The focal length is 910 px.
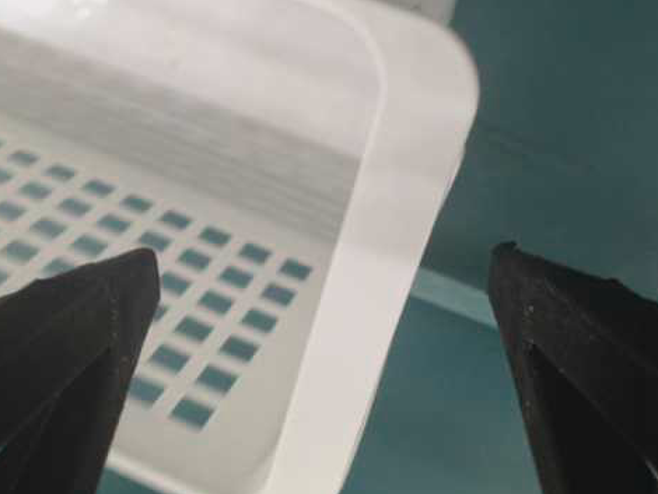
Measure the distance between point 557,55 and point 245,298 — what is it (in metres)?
0.123

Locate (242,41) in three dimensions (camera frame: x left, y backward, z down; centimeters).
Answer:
(2.9, -30.3, -6.9)

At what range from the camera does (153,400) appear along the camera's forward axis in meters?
0.258

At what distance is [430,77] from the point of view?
0.543ft

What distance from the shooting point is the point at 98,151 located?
333mm

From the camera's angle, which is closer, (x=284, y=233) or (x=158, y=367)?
(x=158, y=367)

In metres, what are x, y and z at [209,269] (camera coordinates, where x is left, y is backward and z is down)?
(0.040, -0.303, 0.007)

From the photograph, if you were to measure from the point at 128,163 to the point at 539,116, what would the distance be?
14.7 cm

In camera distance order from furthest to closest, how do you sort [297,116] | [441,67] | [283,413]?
[297,116], [283,413], [441,67]

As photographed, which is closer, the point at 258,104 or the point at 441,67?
the point at 441,67

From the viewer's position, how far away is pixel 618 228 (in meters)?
0.294

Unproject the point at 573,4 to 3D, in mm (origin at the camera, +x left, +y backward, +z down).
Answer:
(-71, -269, -71)

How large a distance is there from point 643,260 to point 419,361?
0.090m

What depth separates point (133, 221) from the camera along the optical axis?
0.312 m

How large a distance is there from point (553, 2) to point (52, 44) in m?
0.176

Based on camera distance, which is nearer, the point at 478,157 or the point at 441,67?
the point at 441,67

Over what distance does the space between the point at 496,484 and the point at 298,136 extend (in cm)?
15.7

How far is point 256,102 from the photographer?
0.313 m

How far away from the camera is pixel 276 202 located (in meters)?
0.325

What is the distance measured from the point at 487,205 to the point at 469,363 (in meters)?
0.064

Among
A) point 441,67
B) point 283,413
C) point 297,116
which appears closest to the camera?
point 441,67

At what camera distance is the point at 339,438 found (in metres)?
0.211

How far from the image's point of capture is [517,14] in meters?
0.276
